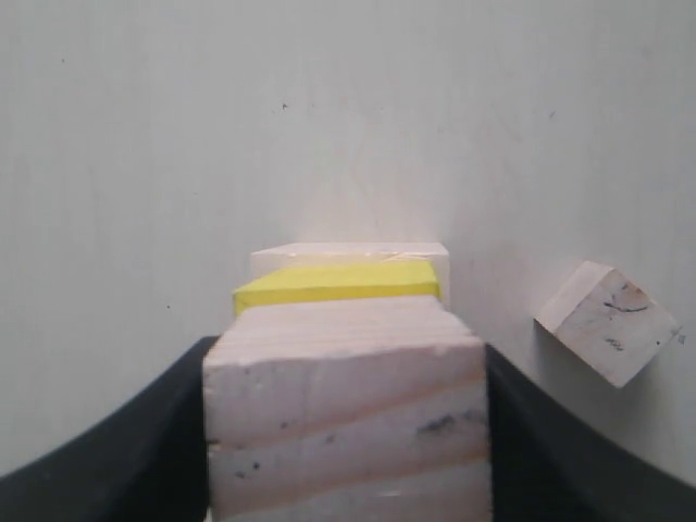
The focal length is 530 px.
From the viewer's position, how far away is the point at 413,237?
28.6cm

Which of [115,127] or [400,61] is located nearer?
[400,61]

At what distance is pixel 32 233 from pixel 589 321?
0.304m

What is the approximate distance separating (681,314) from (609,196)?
0.069m

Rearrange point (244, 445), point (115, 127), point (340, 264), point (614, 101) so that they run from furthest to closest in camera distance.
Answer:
point (115, 127)
point (614, 101)
point (340, 264)
point (244, 445)

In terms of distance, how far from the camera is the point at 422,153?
0.933 feet

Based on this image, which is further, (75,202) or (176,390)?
(75,202)

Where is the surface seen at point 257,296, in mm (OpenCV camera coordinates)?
(-25, 17, 153)

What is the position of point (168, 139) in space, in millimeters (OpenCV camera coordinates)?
(-100, -55, 303)

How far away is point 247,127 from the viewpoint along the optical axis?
0.297 meters

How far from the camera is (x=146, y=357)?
0.309m

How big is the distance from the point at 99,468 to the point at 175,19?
28.3cm

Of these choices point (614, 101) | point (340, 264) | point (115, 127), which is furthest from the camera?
point (115, 127)

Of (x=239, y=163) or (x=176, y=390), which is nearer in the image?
(x=176, y=390)

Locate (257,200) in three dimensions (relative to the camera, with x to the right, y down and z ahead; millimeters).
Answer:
(-49, -20, 297)

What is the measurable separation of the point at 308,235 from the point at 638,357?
16.9cm

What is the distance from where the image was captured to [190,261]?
0.997 ft

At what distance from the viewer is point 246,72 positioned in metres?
0.296

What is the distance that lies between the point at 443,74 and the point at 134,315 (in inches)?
8.58

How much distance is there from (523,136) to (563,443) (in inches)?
8.84

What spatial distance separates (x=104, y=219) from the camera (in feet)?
1.016

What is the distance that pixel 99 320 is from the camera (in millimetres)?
312

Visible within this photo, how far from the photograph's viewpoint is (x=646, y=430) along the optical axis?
0.899ft
